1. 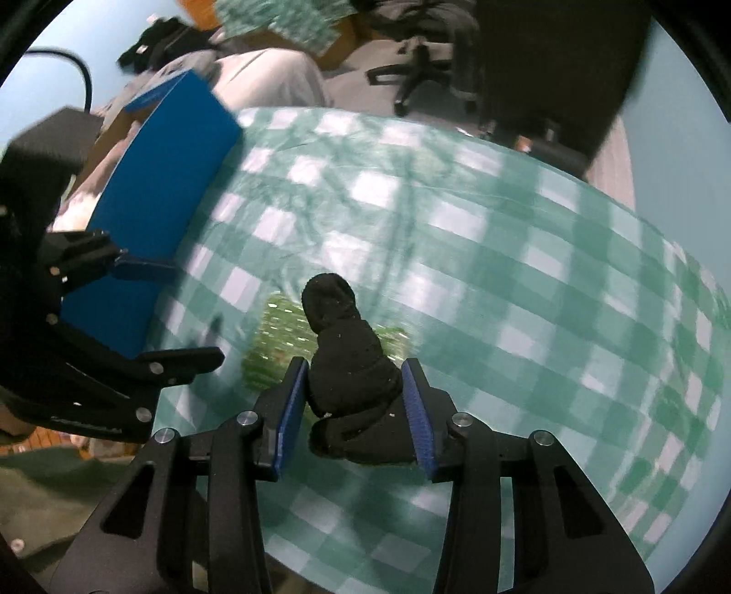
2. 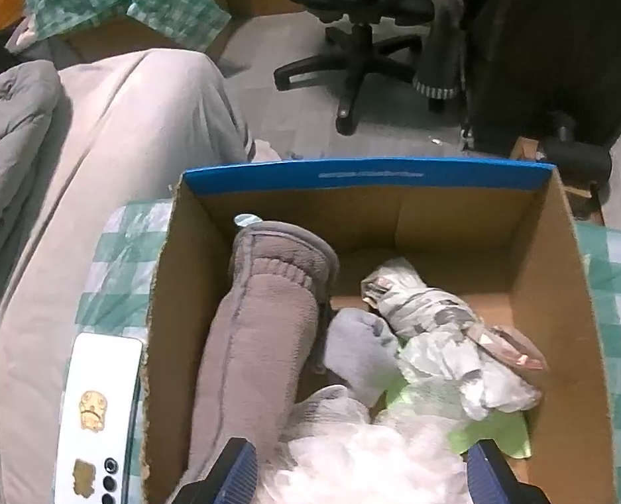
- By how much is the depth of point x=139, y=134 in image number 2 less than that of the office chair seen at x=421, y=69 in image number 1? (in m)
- 0.157 metres
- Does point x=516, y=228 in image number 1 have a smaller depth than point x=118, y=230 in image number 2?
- Yes
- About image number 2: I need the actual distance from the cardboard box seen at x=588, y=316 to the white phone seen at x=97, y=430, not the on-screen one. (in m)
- 0.332 metres
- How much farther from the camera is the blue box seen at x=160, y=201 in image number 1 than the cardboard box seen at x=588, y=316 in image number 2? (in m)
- 0.045 metres
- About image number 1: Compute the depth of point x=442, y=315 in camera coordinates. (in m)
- 0.164 metres
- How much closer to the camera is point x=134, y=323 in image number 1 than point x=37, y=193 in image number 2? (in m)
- 0.507 metres
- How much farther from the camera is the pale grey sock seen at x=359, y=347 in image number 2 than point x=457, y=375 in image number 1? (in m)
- 0.066 metres
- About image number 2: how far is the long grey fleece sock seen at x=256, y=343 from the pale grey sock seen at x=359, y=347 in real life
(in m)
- 0.061 metres
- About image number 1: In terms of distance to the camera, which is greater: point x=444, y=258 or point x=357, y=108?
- Point x=357, y=108
